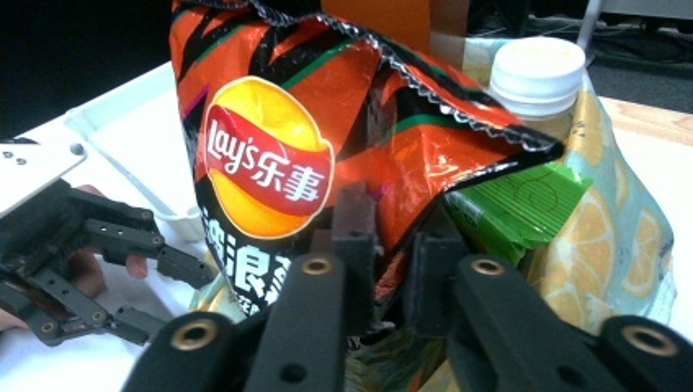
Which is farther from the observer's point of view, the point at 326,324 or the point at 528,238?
the point at 528,238

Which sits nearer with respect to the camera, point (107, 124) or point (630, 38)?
point (107, 124)

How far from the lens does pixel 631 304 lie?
0.139 meters

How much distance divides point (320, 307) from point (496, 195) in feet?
0.264

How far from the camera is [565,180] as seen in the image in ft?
0.343

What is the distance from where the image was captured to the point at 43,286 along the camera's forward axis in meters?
0.198

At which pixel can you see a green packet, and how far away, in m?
(516, 210), 0.115 m

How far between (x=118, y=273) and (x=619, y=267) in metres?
0.346

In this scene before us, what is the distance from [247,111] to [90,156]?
44.0cm

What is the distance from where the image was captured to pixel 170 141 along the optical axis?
0.437m

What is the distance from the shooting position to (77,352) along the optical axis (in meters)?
0.258

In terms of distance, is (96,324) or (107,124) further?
(107,124)

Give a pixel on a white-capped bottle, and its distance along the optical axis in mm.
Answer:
[536, 77], 121 mm

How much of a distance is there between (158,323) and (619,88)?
1.735 m

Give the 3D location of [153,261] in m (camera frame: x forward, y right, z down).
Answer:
(0.306, -0.167, 0.058)

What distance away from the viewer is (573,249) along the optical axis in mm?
124

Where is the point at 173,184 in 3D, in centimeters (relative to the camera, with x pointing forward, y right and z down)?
(37.8, -18.3, -1.2)

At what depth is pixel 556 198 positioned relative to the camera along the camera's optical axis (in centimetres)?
10.8

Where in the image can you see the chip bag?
(270, 164)

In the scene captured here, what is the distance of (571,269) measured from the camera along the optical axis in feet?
0.403
